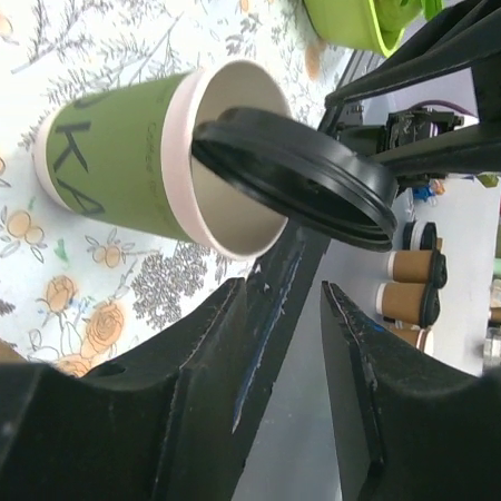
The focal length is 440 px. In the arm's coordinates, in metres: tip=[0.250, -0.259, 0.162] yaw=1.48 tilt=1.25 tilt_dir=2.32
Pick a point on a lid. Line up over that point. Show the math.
Lid: pixel (298, 172)
Spot straight below the gripper: (20, 261)
Gap right in the image ≈ -0.007 m (measured in the arm's xy plane; from this camera angle, the point appears right of the landing spot)
Gap up in the image ≈ 0.039 m
Image right, in the arm's axes = (cos(yaw), sin(yaw)) = (cos(1.48), sin(1.48)) = (0.091, 0.996)
Image up, in the arm's axes = (-sin(yaw), cos(yaw)) = (-0.996, 0.091)
Move = gap right × image right + gap up × image up = -0.007 × (0.091, 0.996) + 0.039 × (-0.996, 0.091) = (-0.039, -0.003) m
Goal = tip + move = (0.250, -0.259) + (-0.039, -0.003) = (0.211, -0.262) m
Length of the move = √((-0.039)² + (-0.003)²) = 0.039 m
Already lined up (within 0.02 m)? 0.039 ≥ 0.02, so no
